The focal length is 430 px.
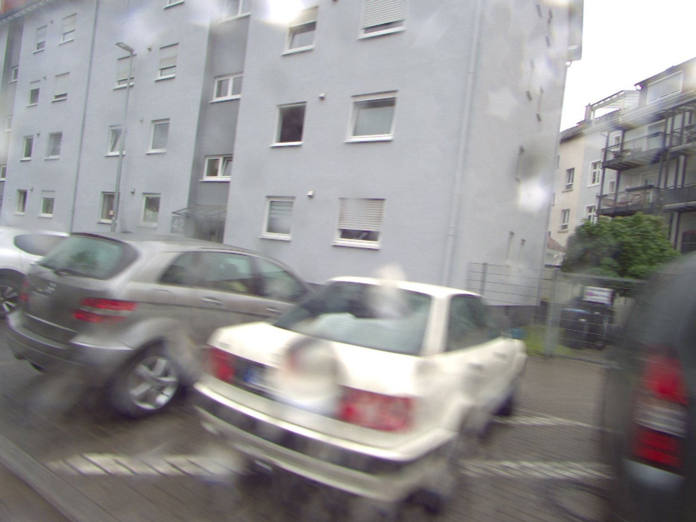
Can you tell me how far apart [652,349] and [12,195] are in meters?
29.0

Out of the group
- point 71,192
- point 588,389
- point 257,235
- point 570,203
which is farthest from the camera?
point 570,203

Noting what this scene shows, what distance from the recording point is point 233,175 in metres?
14.2

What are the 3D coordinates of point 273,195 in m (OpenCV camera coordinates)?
(-2.24, -1.92, 13.20)

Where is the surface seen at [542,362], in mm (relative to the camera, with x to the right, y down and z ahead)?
(3987, 2003, 8648)

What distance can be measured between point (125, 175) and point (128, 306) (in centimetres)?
1621

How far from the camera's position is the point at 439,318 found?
3029 millimetres

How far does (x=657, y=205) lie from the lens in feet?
84.5

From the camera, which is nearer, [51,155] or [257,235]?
[257,235]

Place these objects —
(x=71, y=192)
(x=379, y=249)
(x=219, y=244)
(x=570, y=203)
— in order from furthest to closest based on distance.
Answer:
(x=570, y=203), (x=71, y=192), (x=219, y=244), (x=379, y=249)

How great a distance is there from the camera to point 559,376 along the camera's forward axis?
7.45m

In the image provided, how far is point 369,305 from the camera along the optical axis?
4201 mm

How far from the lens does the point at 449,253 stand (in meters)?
9.92

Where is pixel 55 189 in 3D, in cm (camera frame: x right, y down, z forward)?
(-1383, -322, 2084)

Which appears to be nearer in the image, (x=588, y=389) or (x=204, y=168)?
(x=588, y=389)

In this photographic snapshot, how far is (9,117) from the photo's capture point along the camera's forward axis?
993 inches

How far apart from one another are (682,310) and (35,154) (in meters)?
27.3

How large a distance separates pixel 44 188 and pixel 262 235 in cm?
1498

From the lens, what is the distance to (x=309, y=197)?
40.7 feet

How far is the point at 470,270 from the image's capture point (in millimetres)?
10512

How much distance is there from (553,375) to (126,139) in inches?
835

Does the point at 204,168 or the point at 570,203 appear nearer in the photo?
the point at 204,168

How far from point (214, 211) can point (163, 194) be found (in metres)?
2.59
